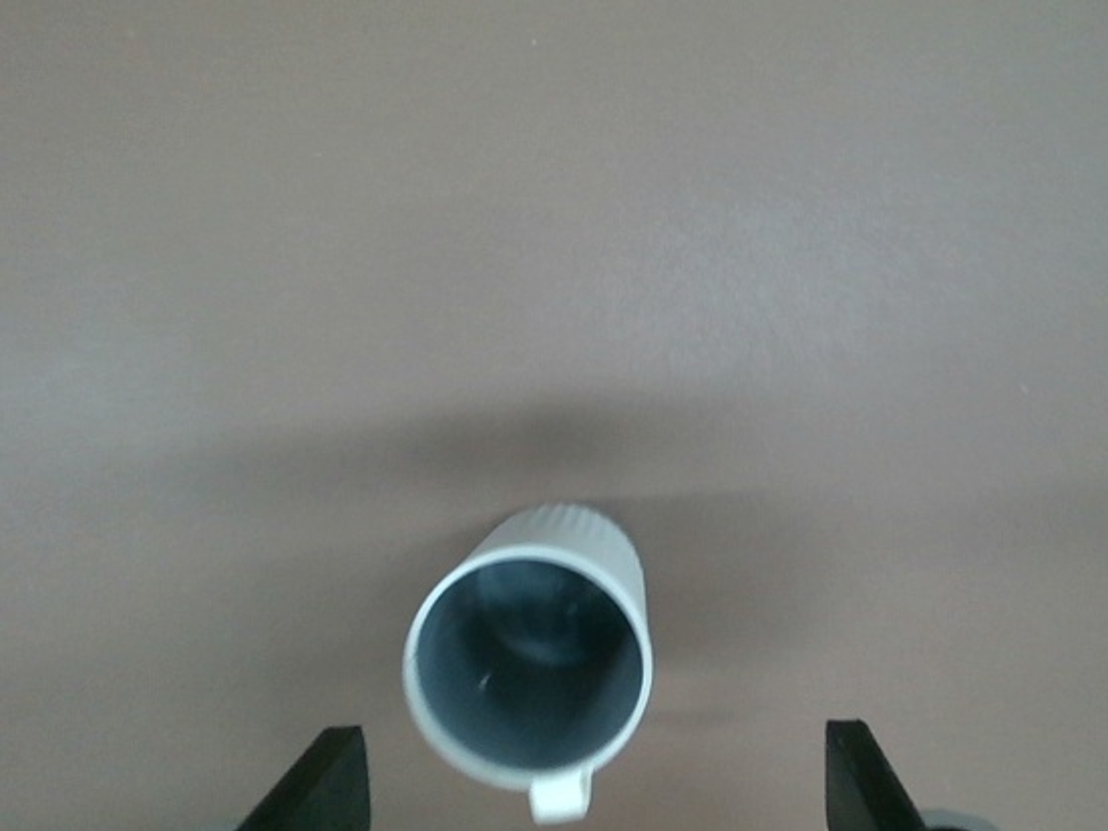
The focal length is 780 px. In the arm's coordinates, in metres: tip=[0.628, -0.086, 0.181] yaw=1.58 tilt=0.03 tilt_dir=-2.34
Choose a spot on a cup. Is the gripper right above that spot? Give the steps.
Cup: at (529, 650)
Spot straight below the gripper: (619, 599)
Offset right in the picture ~ -0.045 m
Offset up in the picture ~ -0.048 m
Picture right, in the arm's axes = (cos(yaw), sin(yaw)) = (cos(1.58), sin(1.58)) = (-0.009, 1.000)
Picture up, in the arm's axes = (-sin(yaw), cos(yaw)) = (-1.000, -0.009)
Move = offset right * picture right + offset up * picture up = -0.045 * (-0.009, 1.000) + (-0.048) * (-1.000, -0.009) = (0.048, -0.045) m
Target = tip + move = (0.628, -0.086) + (0.048, -0.045) = (0.676, -0.131) m
Distance to move = sqrt(0.048**2 + (-0.045)**2) = 0.066 m
Lined up (within 0.02 m)? 0.066 >= 0.02, so no
